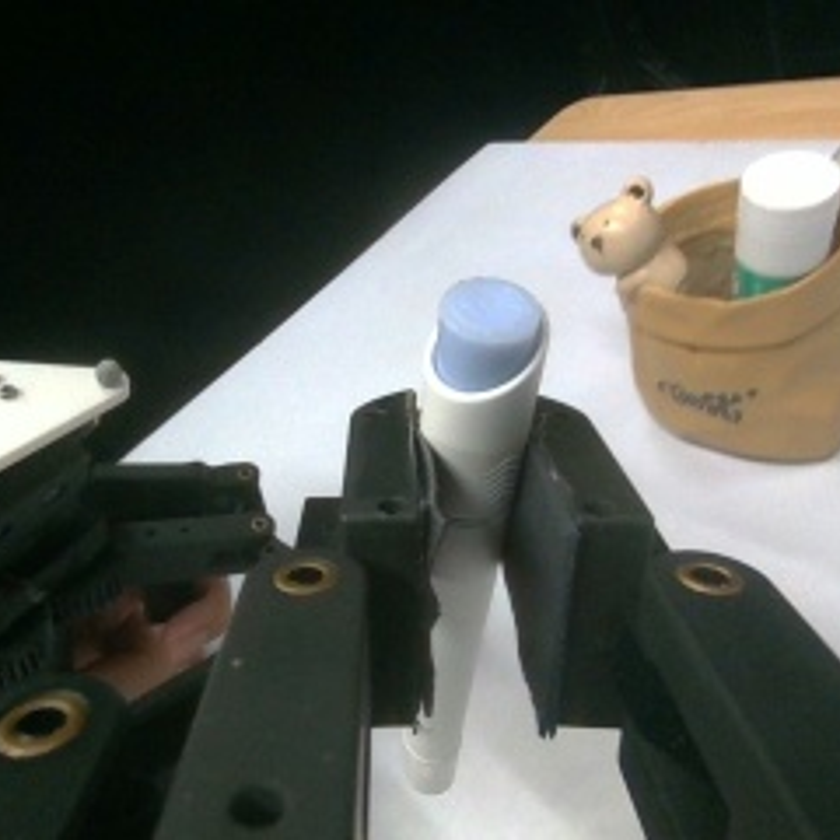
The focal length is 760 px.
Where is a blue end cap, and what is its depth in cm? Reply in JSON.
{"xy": [488, 341], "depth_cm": 7.9}
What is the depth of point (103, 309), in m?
0.986
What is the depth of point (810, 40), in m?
1.400
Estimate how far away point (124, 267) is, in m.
0.986
